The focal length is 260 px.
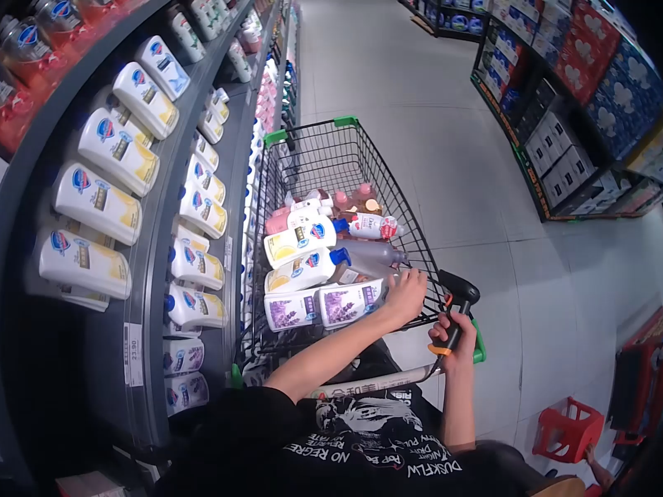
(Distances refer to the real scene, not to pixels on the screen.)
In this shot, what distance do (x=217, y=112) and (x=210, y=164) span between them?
24.2 centimetres

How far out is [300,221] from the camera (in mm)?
728

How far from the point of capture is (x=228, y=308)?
0.641 m

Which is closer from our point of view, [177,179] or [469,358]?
[469,358]

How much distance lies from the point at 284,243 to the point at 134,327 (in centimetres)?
46.1

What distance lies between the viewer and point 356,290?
0.566 metres

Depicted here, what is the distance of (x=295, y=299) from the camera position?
24.13 inches

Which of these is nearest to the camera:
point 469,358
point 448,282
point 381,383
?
point 469,358

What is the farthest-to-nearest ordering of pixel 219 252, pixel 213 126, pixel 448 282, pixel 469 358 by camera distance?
1. pixel 213 126
2. pixel 219 252
3. pixel 448 282
4. pixel 469 358

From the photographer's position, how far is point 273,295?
2.038ft

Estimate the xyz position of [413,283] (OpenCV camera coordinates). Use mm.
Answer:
(163, 69, 483)

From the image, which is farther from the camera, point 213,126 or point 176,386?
point 213,126

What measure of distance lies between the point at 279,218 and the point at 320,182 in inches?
15.00

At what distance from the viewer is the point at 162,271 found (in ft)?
1.234

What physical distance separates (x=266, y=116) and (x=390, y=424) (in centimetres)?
135.2

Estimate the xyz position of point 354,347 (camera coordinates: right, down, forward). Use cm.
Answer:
(4.1, 16.7, 40.7)

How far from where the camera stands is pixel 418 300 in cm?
46.2

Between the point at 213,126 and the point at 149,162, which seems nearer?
the point at 149,162

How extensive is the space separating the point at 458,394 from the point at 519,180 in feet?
5.821

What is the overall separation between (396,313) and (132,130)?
0.663m

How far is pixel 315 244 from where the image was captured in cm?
68.2

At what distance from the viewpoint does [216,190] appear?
71.0cm

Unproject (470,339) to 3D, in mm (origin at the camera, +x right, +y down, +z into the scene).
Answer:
(245, 155, 375)
